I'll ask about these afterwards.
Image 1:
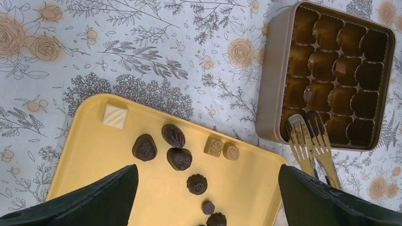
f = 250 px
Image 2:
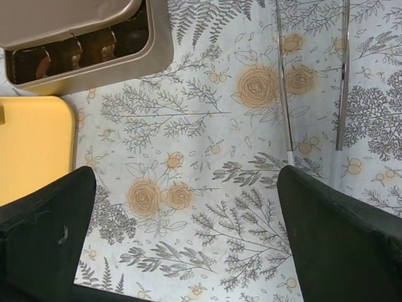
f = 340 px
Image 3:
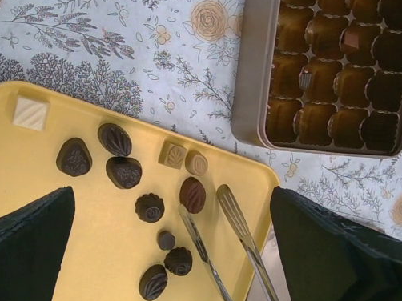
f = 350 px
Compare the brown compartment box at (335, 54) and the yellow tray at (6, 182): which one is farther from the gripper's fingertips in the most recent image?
the brown compartment box

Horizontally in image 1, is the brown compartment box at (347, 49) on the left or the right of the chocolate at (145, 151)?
right

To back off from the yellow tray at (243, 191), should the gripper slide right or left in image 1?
left

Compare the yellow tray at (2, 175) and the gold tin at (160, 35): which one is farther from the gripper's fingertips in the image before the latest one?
the yellow tray

